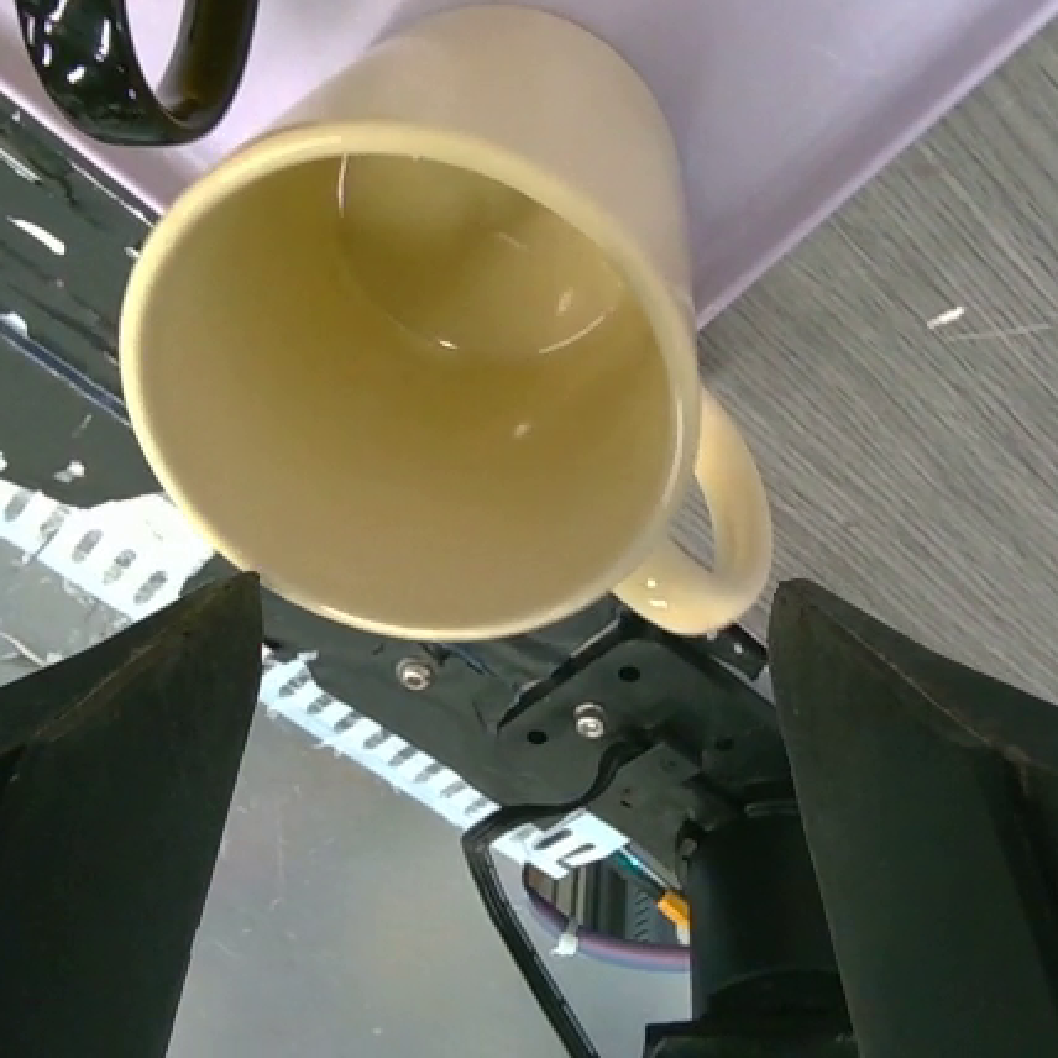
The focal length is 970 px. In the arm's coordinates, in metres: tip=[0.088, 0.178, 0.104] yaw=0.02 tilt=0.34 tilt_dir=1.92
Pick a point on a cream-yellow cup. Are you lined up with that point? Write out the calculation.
Cream-yellow cup: pixel (416, 391)
Where the gripper would land: (523, 534)
Offset right in the picture: about -0.029 m
Offset up in the picture: about 0.001 m
Picture right, in the arm's axes = (cos(yaw), sin(yaw)) = (cos(0.02), sin(0.02)) = (1.000, 0.020)
Picture up, in the arm's axes = (-sin(yaw), cos(yaw)) = (-0.020, 1.000)
Move = offset right * picture right + offset up * picture up = -0.029 * (1.000, 0.020) + 0.001 * (-0.020, 1.000) = (-0.029, 0.000) m
Target = tip + move = (0.088, 0.178) + (-0.029, 0.000) = (0.059, 0.178) m
Distance to move = sqrt((-0.029)^2 + 0.000^2) = 0.029 m
Lined up (within 0.02 m)? 0.029 >= 0.02, so no
